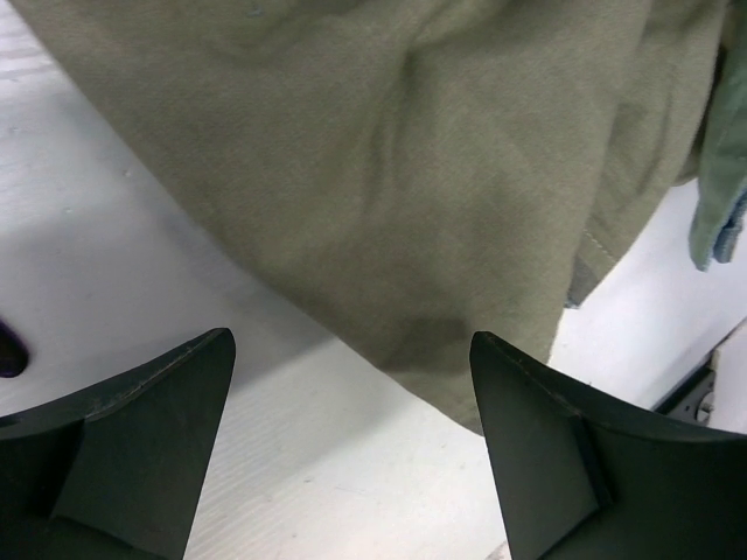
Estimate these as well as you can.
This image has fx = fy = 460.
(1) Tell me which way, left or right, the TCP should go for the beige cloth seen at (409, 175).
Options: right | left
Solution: right
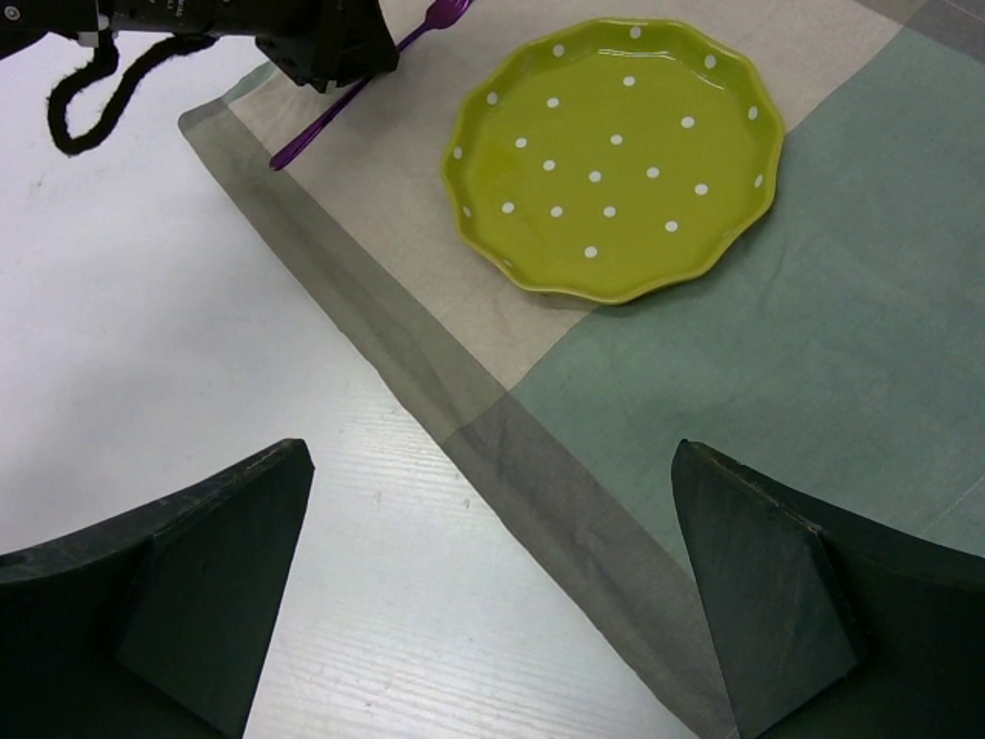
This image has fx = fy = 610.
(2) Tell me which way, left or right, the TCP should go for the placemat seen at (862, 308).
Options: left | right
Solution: right
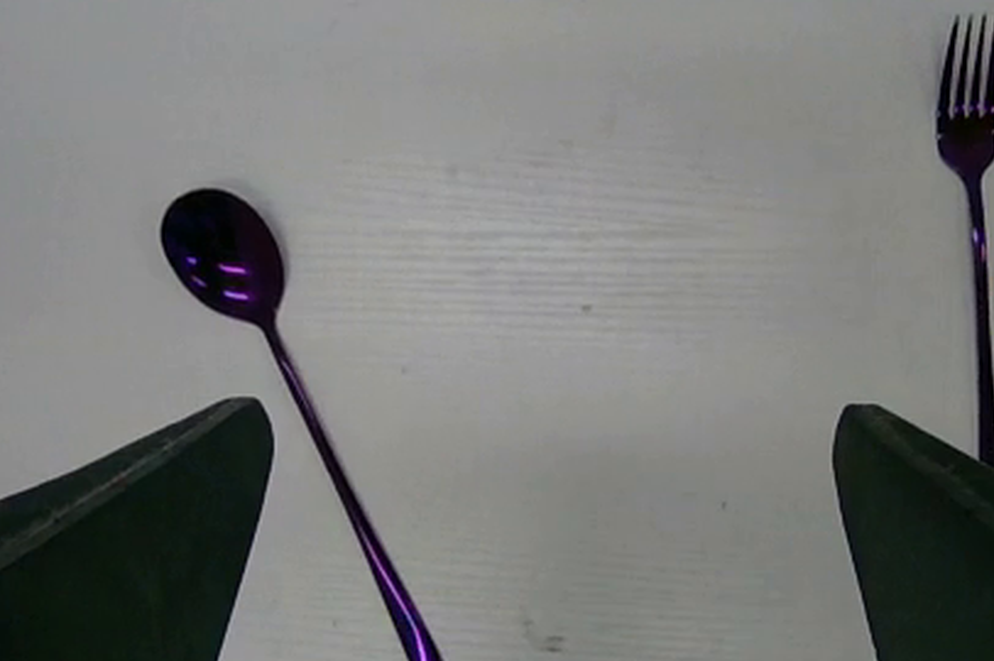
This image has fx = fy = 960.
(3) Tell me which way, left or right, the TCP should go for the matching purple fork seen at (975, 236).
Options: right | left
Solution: right
